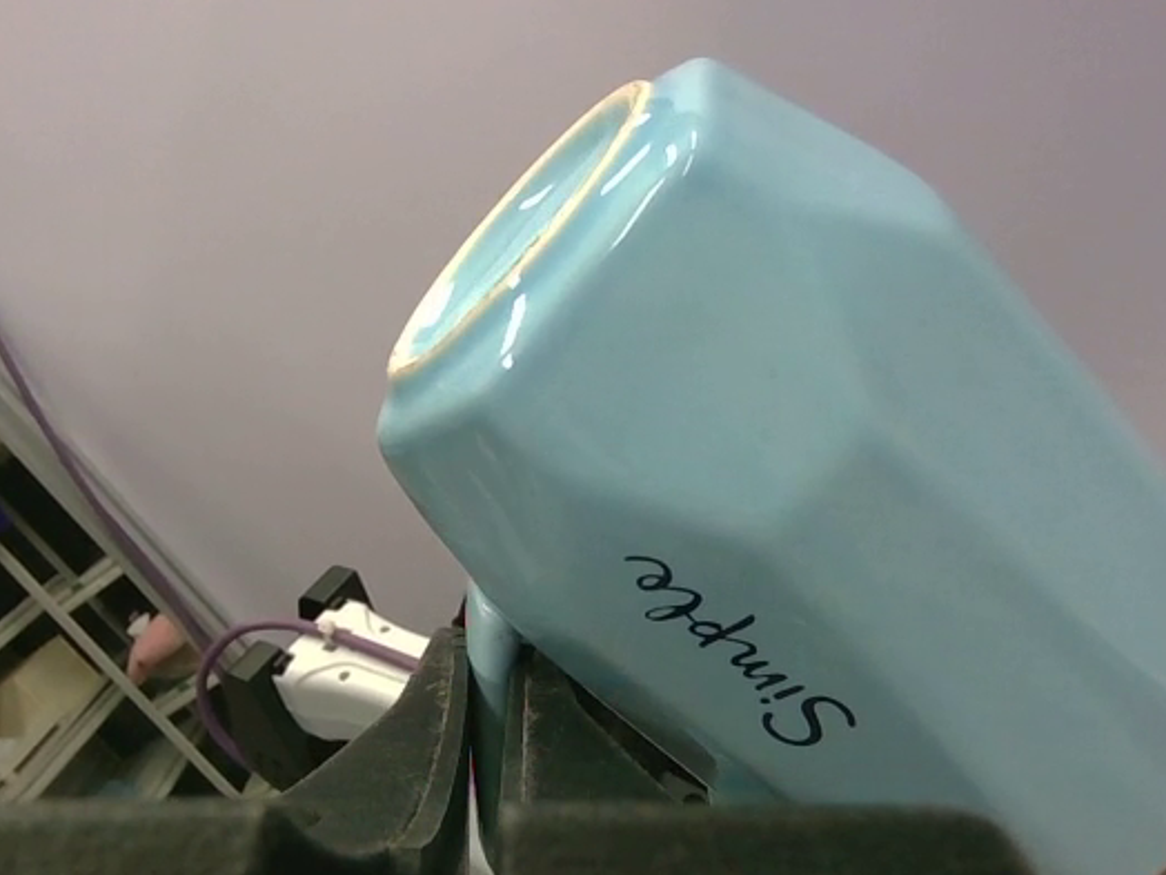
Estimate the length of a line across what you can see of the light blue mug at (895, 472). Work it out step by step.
True size ~ 6.4 cm
Edge pixels: (617, 707), (1056, 337)
Size in pixels = sqrt((1056 - 617)**2 + (707 - 337)**2) = 574 px
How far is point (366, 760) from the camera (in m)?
0.090
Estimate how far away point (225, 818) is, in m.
0.034
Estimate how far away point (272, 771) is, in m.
0.510
